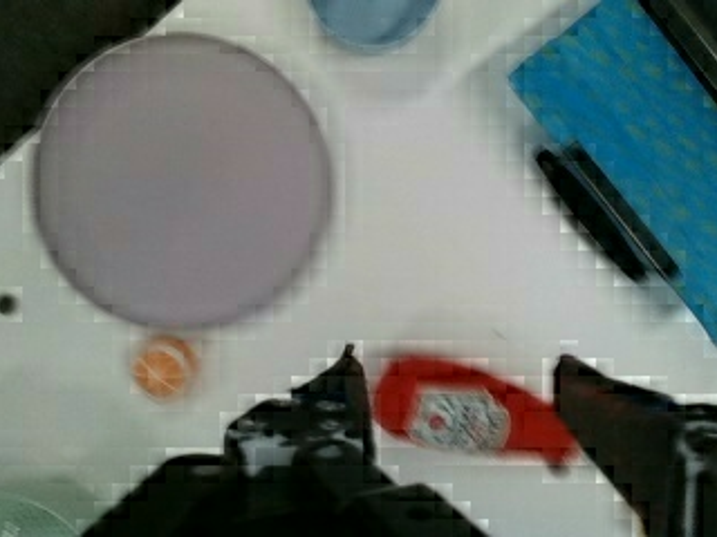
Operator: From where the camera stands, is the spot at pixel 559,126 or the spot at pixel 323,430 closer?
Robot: The spot at pixel 323,430
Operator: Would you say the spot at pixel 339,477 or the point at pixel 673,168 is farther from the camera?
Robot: The point at pixel 673,168
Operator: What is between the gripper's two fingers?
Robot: A red object with a pale label
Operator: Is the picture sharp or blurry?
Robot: Blurry, with blocky compression marks
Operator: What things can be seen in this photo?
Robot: Round plate, red object, small orange item, blue cloth-like item, black pen-like items, gripper
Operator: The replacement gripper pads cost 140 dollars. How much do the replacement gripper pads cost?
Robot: The replacement gripper pads cost 140 dollars.
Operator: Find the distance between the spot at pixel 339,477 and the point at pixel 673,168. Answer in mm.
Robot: 503 millimetres
